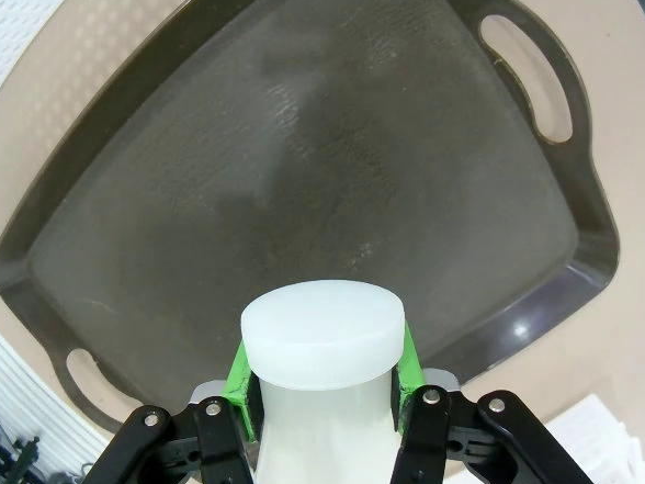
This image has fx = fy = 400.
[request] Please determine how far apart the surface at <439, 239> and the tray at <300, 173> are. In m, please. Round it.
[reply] 0.09 m
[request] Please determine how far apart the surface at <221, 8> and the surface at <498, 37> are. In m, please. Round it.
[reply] 0.16 m
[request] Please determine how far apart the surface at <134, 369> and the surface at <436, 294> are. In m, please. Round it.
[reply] 0.24 m
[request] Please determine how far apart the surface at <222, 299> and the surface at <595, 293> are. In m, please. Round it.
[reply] 0.25 m
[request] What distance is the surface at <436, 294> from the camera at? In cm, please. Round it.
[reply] 25 cm
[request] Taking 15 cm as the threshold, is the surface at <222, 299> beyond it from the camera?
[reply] Yep
